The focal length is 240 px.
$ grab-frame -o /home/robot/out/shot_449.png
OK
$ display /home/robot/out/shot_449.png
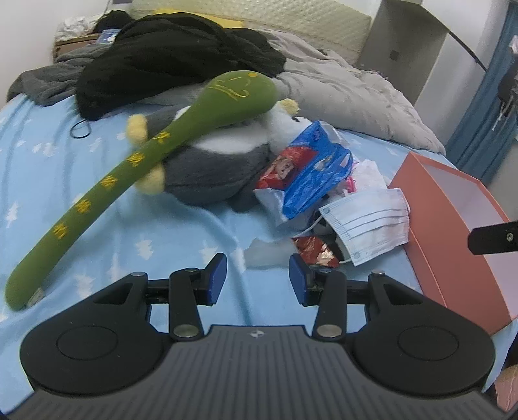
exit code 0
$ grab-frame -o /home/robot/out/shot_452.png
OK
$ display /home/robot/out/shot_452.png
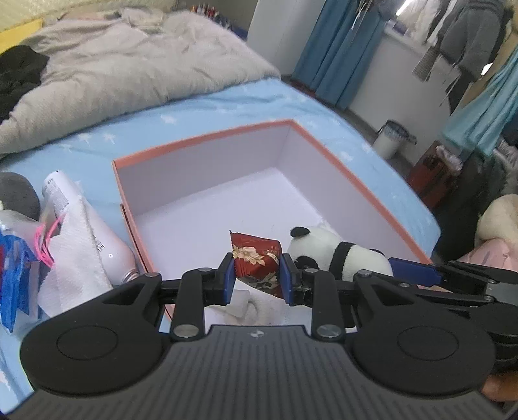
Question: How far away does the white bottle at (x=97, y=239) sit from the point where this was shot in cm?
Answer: About 25.1 cm.

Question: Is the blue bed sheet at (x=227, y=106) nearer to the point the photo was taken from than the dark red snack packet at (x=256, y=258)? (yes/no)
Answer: No.

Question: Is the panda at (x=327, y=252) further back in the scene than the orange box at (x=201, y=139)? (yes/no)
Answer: No.

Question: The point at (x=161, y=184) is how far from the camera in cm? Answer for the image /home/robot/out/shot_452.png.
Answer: 32.8 cm or so.

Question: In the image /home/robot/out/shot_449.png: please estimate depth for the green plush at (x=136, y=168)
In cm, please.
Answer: 22.5 cm.

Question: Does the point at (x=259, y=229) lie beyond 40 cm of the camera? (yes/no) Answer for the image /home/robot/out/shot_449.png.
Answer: No.

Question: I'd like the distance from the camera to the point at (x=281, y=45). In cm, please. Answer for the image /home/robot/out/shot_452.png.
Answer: It's about 175.6 cm away.

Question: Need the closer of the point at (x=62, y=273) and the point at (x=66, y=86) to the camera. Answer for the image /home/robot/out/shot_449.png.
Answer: The point at (x=62, y=273), by the look of it.

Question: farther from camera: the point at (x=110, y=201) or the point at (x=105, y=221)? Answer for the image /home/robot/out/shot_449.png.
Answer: The point at (x=105, y=221) is farther.

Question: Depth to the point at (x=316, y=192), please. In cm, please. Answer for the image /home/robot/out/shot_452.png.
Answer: Somewhere near 42.6 cm.

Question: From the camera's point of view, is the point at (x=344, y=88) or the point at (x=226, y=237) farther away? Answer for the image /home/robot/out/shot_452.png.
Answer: The point at (x=344, y=88) sits farther back.

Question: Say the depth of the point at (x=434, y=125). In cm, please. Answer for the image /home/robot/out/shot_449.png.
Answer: That's 170.9 cm.

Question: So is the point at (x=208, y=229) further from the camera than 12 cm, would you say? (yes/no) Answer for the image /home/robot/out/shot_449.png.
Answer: Yes.

